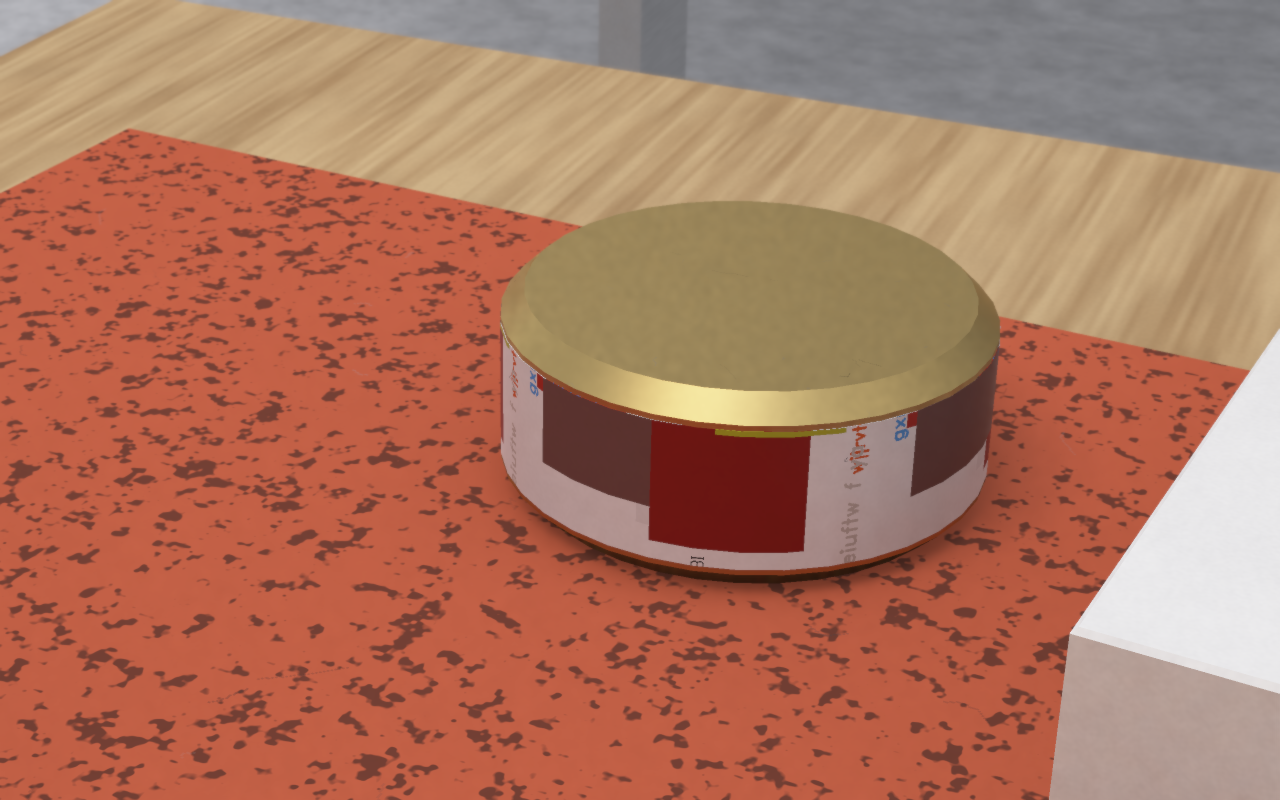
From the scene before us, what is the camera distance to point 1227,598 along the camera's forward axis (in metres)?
0.292

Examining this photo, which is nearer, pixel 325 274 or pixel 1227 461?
pixel 1227 461

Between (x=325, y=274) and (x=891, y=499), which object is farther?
(x=325, y=274)

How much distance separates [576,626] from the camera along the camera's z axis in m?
0.369

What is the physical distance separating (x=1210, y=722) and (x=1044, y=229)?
0.823ft

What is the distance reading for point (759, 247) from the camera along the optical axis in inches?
16.34

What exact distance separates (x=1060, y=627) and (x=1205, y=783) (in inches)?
3.47

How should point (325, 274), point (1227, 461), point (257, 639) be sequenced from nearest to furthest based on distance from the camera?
point (1227, 461) < point (257, 639) < point (325, 274)

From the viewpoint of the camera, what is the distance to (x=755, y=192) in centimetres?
53.4

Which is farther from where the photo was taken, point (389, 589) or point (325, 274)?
point (325, 274)

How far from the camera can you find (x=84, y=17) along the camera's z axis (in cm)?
63.4

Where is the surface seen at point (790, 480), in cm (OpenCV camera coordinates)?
(2.4, 1.3, 36.8)

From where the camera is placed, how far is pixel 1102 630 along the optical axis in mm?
284

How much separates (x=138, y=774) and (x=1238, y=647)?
0.502 feet

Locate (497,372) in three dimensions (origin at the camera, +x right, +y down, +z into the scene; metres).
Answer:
(-0.027, -0.005, 0.447)

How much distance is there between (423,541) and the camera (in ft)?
1.283

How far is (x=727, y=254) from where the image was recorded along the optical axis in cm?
41.2

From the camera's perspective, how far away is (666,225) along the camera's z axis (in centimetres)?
42.3

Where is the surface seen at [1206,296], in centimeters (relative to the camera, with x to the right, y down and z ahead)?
(11.8, -2.2, 48.9)

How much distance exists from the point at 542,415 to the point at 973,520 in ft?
0.253

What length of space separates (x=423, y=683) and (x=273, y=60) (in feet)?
0.952

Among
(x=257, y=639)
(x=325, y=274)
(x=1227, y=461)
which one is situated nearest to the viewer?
(x=1227, y=461)

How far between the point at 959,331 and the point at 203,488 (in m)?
0.132
